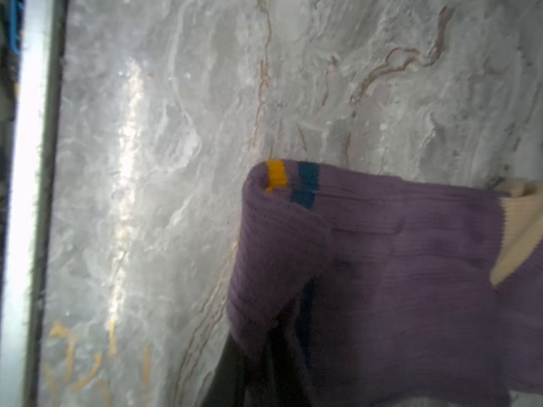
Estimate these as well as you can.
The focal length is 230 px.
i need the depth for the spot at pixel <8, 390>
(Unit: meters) 0.077 meters
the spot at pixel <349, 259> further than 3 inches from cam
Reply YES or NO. YES
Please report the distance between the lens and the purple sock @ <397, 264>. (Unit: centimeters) 11.7 centimeters
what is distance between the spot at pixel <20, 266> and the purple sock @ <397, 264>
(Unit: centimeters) 15.8 centimeters
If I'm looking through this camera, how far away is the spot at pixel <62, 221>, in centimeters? 8.0 centimeters
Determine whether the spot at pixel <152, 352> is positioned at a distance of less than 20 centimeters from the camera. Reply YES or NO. YES
